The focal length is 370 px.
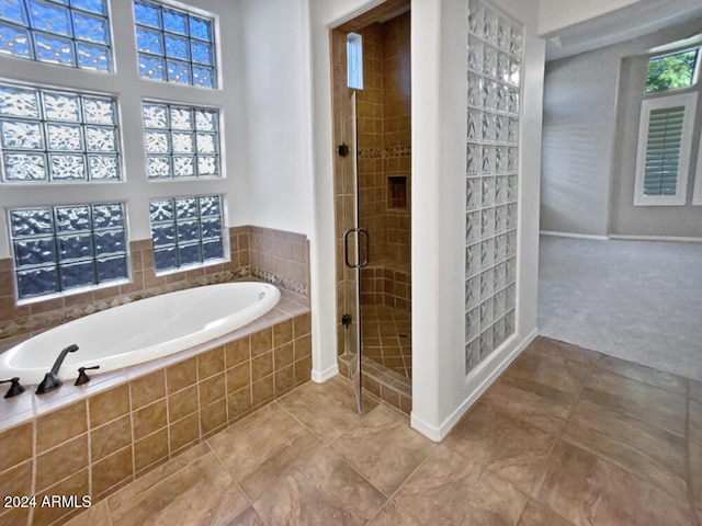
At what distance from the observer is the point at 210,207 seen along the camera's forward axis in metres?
3.13

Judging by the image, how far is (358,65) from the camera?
8.78 feet

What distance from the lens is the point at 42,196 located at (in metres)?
2.29

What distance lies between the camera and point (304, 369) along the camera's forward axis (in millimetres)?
2549

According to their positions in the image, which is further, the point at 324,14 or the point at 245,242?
the point at 245,242

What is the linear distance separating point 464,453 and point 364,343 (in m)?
1.25

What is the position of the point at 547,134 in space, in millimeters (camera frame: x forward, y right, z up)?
(7406, 3906, 2557)

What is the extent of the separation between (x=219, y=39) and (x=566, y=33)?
253cm

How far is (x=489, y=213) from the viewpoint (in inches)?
91.1

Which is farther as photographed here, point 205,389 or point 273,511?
point 205,389

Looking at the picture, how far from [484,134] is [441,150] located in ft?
1.80

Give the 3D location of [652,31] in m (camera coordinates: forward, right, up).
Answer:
(5.98, 4.82, 3.72)

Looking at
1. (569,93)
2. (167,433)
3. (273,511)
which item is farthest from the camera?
(569,93)

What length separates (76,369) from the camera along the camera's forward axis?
1.74 metres

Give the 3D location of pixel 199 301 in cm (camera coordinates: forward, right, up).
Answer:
(287, -117, -30)

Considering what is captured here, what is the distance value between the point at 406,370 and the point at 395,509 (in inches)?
40.8

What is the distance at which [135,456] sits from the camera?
1.74 m

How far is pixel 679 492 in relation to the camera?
62.3 inches

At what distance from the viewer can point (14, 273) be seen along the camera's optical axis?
7.38 ft

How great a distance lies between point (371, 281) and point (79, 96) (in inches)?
106

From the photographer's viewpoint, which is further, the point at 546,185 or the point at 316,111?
the point at 546,185

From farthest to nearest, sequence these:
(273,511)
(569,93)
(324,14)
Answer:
(569,93), (324,14), (273,511)

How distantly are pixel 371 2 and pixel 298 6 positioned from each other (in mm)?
574
